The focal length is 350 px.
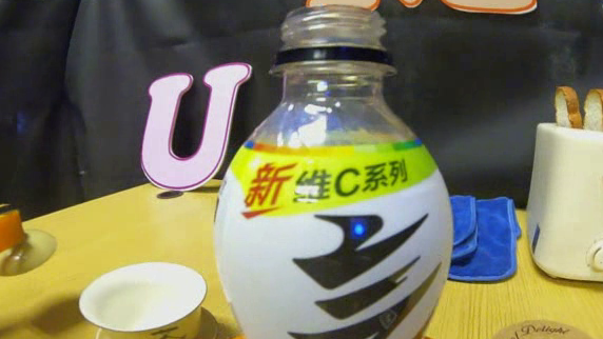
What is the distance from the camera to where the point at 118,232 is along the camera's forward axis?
1.520ft

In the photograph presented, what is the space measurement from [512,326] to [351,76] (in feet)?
0.81

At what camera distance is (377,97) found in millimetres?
80

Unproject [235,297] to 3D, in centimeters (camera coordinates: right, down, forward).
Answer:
(-1.6, 3.4, 7.5)

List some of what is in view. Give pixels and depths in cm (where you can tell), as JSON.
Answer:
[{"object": "uncapped water bottle", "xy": [334, 264]}, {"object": "white teacup", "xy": [144, 308]}, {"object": "white toaster", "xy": [596, 201], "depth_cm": 21.7}]

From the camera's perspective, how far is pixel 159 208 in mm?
576

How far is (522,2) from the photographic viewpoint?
37.9cm

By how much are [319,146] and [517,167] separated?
51.4cm

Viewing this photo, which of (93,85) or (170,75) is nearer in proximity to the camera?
(170,75)

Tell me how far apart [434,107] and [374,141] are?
0.48 metres

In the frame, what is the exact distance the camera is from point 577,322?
0.18 metres

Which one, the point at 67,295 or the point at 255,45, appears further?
the point at 255,45

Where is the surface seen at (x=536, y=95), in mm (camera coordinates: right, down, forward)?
(352, -136, 416)

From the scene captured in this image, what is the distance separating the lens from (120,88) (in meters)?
0.76

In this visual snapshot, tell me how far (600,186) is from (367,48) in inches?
11.24

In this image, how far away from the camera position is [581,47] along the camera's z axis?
35.3cm

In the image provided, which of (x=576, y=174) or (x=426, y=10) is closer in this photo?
(x=576, y=174)

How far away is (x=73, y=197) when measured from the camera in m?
0.83
